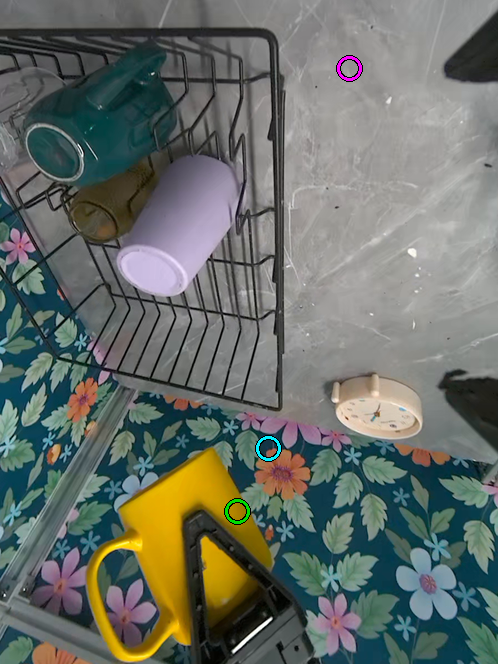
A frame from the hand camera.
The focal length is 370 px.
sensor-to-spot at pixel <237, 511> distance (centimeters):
33.1
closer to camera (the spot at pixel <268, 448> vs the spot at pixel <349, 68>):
spot at pixel <349, 68>
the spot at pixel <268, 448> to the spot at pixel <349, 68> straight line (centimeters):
77.3
